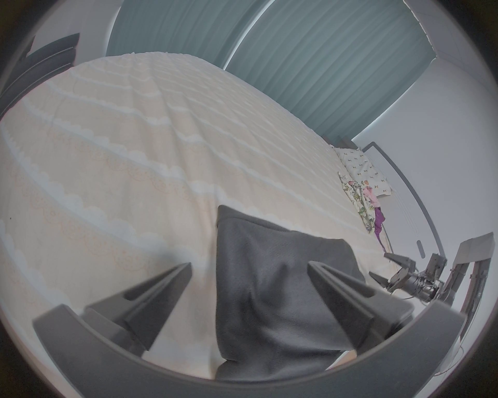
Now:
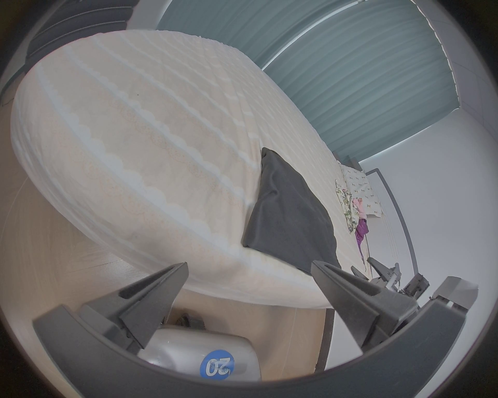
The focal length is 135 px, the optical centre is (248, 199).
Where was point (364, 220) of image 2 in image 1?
[378, 208]
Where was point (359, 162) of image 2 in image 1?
[353, 140]
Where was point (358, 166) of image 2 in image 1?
[353, 145]
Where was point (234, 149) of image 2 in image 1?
[159, 253]
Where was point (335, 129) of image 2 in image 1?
[319, 111]
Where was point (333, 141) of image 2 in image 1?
[320, 124]
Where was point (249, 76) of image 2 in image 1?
[202, 78]
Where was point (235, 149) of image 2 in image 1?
[162, 252]
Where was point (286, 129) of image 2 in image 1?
[266, 135]
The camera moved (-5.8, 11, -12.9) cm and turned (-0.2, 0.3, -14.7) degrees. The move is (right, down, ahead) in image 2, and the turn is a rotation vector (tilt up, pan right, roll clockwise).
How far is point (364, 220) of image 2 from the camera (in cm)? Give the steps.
In image 1: (378, 208)
Lens distortion: too large to triangulate
Depth by eye ≈ 79.3 cm
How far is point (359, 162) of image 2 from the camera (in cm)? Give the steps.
In image 1: (353, 140)
Lens distortion: too large to triangulate
Depth by eye ≈ 160.2 cm
